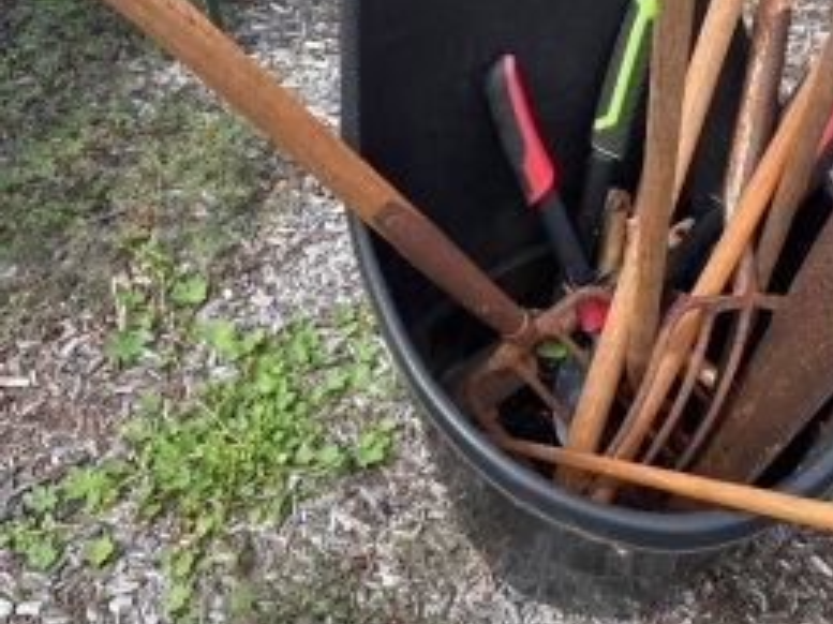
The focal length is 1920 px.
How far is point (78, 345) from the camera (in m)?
1.987
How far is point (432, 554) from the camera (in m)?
1.823
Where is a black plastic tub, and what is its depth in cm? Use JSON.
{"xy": [445, 156], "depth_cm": 169.1}
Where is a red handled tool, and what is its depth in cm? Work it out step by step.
Pixel: (538, 181)
Edges: (493, 62), (596, 332)
Size in pixels = √((596 - 493)² + (332 - 62)²) = 289 px
Physical size ≈ 25.3 cm
Depth = focal length · physical size / size in pixels = 1920 · 25.3 / 289 = 168.1 cm
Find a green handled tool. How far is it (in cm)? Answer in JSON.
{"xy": [615, 110], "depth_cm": 172.8}
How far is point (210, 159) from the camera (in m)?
2.188
